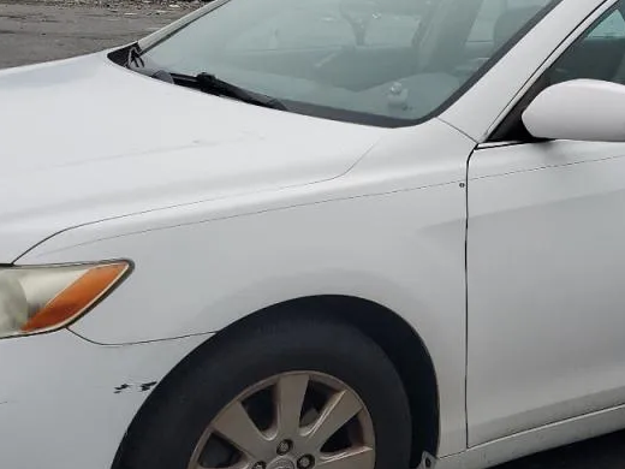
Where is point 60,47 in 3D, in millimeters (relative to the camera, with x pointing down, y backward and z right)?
(-2079, -14391, -2788)

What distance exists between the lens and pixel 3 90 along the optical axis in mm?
3620

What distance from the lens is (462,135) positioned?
3096 millimetres

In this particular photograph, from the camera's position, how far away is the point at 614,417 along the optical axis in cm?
351

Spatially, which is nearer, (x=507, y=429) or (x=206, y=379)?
(x=206, y=379)

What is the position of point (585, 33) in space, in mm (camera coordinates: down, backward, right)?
(-540, -3370, 734)

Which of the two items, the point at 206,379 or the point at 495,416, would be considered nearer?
the point at 206,379

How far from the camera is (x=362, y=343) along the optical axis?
9.57ft

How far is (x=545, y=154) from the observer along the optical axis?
10.4 feet

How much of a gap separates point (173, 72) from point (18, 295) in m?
1.33

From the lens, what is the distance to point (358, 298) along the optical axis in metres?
2.90

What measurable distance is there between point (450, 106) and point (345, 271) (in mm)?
572

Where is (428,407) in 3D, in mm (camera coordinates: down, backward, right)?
(424, -3104, 286)

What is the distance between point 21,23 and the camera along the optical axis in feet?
57.1

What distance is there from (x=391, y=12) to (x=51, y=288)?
1.55 meters

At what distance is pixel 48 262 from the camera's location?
2.55 meters

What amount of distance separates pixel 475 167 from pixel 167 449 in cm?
101

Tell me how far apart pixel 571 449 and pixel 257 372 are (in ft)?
5.30

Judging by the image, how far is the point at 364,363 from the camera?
291cm

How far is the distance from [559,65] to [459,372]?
0.86 m
